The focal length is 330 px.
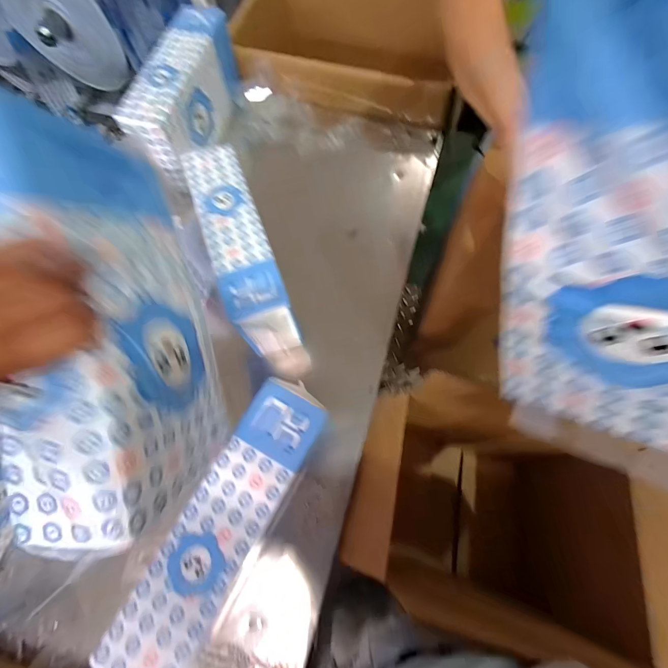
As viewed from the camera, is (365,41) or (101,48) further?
(101,48)

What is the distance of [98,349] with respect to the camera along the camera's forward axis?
0.204 meters

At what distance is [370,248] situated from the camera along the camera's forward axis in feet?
2.757

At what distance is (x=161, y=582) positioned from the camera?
34.1 centimetres

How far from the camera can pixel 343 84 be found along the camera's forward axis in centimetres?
74.8

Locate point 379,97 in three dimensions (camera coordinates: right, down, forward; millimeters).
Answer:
(104, -539, 748)

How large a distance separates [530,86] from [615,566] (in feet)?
2.559

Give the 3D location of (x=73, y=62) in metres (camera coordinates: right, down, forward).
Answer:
(-1.077, -1.125, 1.360)

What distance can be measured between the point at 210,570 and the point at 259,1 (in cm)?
127.5

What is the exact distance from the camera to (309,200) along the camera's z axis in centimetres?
81.4

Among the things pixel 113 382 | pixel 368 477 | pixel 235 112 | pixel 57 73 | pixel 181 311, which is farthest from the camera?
pixel 57 73

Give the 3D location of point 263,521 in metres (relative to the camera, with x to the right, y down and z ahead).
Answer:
(-0.077, 0.204, 0.357)

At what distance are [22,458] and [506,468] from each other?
824 millimetres

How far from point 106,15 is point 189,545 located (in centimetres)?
165.7

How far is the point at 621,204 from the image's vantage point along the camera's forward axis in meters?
0.170

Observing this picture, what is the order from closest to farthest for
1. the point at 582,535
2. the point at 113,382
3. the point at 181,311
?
the point at 113,382
the point at 181,311
the point at 582,535

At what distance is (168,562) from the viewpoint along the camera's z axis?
34.6 cm

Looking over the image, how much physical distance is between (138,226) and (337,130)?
0.631 meters

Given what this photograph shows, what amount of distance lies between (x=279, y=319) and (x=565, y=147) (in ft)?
1.221

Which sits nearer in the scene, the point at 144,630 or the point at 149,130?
the point at 144,630

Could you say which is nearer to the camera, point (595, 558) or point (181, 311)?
point (181, 311)

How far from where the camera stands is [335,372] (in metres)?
0.613

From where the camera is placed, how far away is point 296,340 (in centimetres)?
56.0
